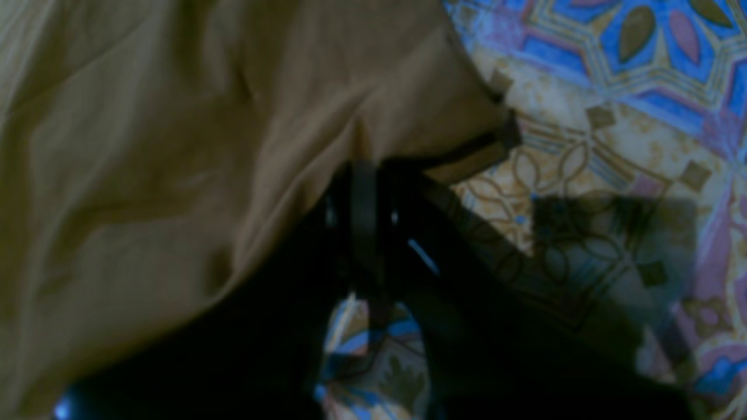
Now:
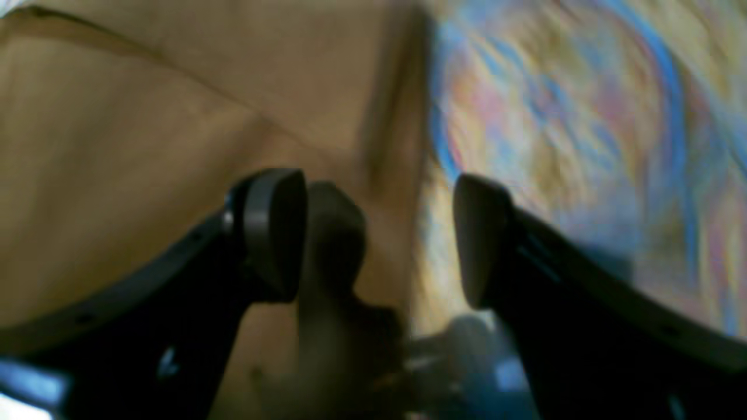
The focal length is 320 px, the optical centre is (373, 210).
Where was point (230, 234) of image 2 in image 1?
on the gripper
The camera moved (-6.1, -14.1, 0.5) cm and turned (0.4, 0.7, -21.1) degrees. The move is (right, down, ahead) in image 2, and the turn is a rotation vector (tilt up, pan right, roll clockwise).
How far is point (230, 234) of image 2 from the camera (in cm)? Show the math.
In image 1: it moves with the camera, so can't triangulate
Depth ≈ 7.8 cm
